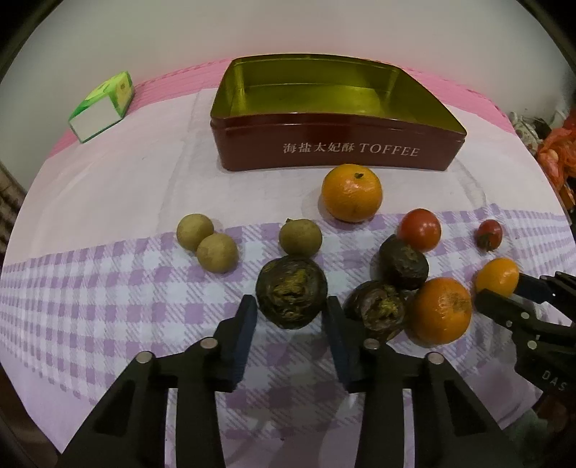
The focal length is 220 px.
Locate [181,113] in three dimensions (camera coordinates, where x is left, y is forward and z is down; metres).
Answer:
(0.139, 0.223, -0.166)

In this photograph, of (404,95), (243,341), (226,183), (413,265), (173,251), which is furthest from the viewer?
(404,95)

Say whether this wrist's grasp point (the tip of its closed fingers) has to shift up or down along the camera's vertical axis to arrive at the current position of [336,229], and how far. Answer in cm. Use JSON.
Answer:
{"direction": "up", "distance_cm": 4.5}

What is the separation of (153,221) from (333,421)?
0.188 m

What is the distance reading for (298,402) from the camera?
0.101m

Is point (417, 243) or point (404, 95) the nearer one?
point (417, 243)

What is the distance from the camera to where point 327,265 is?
139 millimetres

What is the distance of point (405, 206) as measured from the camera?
161 millimetres

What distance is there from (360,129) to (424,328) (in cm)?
14.1

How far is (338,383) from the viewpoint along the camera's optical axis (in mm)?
106

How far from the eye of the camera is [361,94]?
0.247m

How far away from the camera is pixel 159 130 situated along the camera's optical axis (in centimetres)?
20.9

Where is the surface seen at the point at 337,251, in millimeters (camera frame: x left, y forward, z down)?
(-31, 143, 5)

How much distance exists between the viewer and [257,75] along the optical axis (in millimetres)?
231

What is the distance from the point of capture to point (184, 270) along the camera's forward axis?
13.5cm

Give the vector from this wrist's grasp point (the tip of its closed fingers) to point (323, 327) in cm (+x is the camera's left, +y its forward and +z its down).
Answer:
(-2.0, -0.9, 1.4)

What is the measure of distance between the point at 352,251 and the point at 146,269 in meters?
0.145

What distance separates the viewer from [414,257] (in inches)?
4.60

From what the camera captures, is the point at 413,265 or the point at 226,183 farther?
the point at 226,183

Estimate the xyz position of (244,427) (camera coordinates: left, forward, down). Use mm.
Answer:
(26, 93, 106)

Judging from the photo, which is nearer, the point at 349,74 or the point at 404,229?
the point at 404,229

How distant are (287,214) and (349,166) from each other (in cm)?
5.4

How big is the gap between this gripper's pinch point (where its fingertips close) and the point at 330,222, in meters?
0.061

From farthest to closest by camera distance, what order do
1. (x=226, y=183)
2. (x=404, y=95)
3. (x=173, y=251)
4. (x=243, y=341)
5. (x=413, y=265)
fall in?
(x=404, y=95) → (x=226, y=183) → (x=173, y=251) → (x=413, y=265) → (x=243, y=341)

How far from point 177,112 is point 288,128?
0.625 feet

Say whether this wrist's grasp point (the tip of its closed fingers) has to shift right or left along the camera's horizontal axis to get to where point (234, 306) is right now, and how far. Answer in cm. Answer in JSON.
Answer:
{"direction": "left", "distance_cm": 3.3}

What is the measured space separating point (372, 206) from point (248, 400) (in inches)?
5.50
